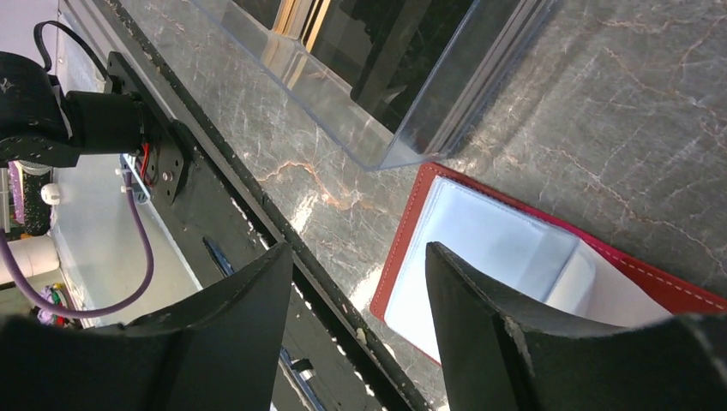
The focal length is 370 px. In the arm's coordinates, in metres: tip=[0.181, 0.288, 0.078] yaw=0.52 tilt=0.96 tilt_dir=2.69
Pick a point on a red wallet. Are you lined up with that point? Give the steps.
Red wallet: at (677, 294)
Going straight down, the gripper lands at: (429, 226)
Error right in the image ≈ 0.102 m
Error up in the image ≈ -0.015 m
Image right, in the arm's axes = (cos(yaw), sin(yaw)) = (cos(0.52), sin(0.52)) = (0.868, 0.497)
Image up, in the arm's axes = (-sin(yaw), cos(yaw)) = (-0.497, 0.868)
Move = error right · image right + error up · image up = 0.102 · (0.868, 0.497) + (-0.015) · (-0.497, 0.868) = (0.096, 0.038) m
Target = tip + move = (0.181, 0.288) + (0.096, 0.038) = (0.277, 0.326) m
Distance to move = √(0.096² + 0.038²) = 0.103 m
Lined up (within 0.02 m)? 0.103 ≥ 0.02, so no
